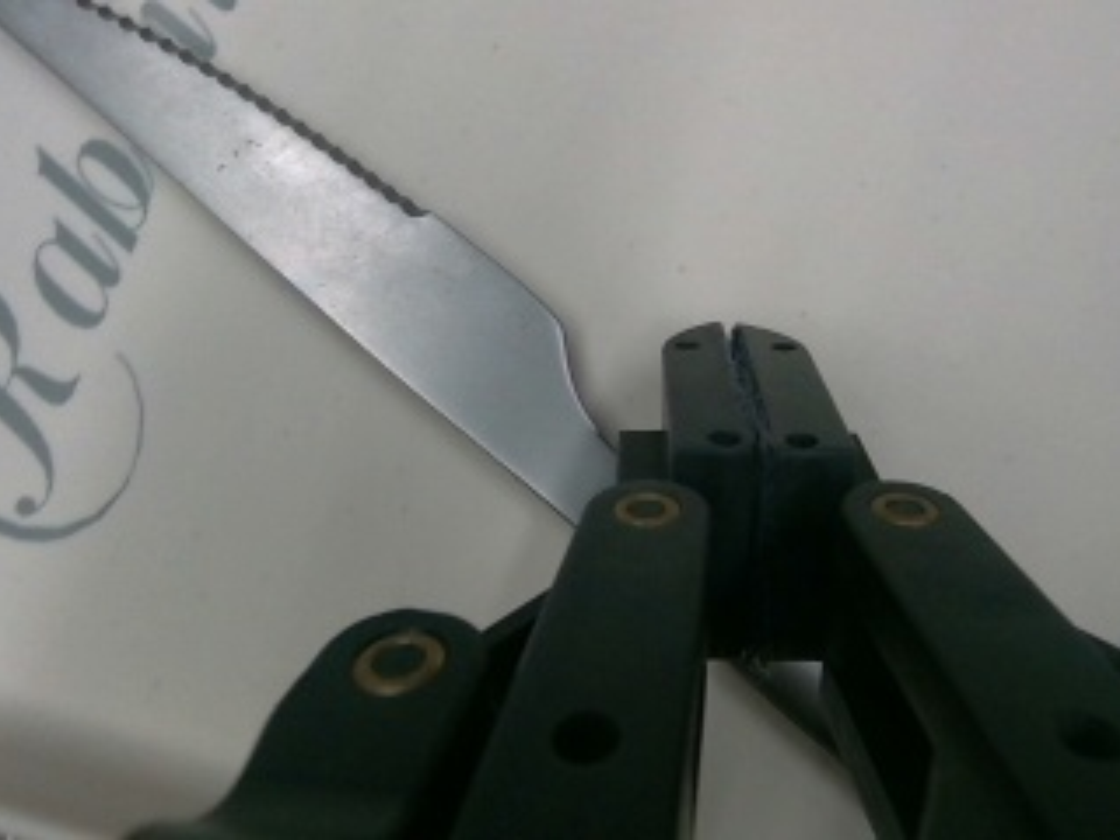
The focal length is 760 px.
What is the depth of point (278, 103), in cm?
10.9
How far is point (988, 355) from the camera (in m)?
0.115
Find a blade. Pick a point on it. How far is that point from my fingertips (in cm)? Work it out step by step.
Where the fingertips would meet: at (743, 433), depth ≈ 11.2 cm
Blade: at (411, 288), depth ≈ 11.0 cm
Forward = object depth - fingertip depth = 11.0 - 11.2 = -0.2 cm
Right of the fingertips ≈ -4.8 cm
Down from the fingertips ≈ -2.1 cm
Total distance = √(forward² + right² + down²) = √((-0.2)² + (-4.8)² + (-2.1)²) = 5.2 cm
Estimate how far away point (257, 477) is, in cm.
10.7
